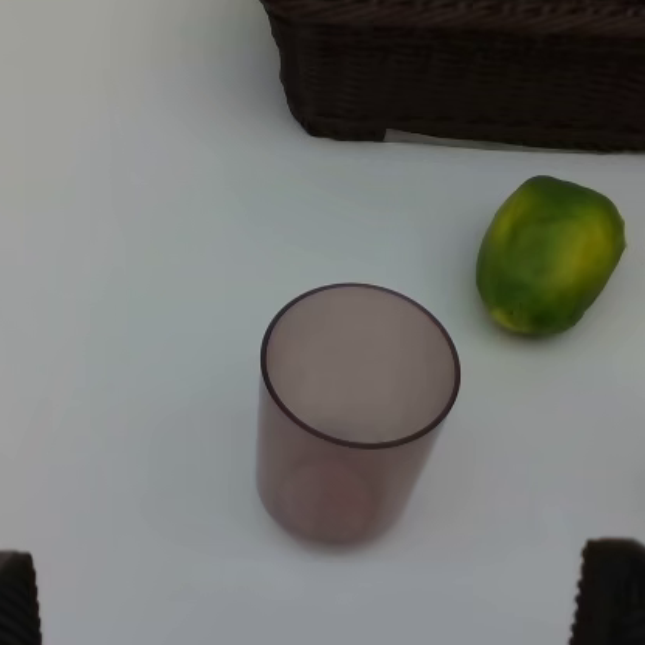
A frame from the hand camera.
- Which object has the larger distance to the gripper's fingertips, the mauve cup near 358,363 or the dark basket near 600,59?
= dark basket
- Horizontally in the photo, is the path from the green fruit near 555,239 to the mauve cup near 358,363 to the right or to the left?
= left
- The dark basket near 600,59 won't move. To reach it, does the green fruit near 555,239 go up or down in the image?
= up
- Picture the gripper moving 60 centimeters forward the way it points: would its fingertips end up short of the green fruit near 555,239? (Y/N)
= N
